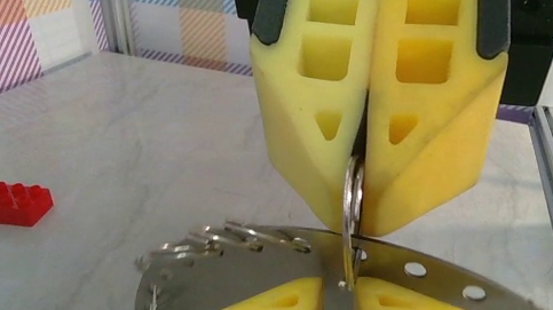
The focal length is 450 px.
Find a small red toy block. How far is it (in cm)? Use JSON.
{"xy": [18, 205], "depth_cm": 38.1}
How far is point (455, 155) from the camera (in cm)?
8.5
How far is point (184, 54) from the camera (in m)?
0.833
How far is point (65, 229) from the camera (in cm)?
38.6
